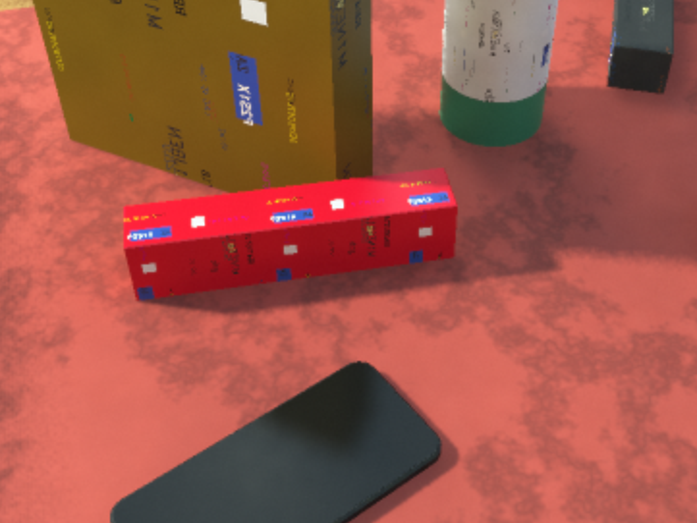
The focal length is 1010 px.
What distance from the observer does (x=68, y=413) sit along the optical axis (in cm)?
56.4

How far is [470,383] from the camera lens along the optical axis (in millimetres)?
569

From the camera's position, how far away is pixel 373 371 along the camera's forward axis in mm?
567

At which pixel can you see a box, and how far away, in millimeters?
(288, 232), 597 millimeters

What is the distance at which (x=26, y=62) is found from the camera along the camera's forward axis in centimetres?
79.4

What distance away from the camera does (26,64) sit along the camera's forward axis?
0.792 metres

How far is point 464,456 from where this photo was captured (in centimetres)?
53.7

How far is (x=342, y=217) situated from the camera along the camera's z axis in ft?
1.964

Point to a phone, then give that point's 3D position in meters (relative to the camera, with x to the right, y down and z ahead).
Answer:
(271, 491), at (-0.038, 0.115, 0.517)

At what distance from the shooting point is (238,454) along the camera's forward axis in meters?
0.533

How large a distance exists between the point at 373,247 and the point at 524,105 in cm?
16.3

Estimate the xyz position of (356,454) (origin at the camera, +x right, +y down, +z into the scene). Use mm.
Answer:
(5, 100, 530)

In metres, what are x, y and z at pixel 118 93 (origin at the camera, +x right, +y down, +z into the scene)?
(-0.150, -0.110, 0.666)
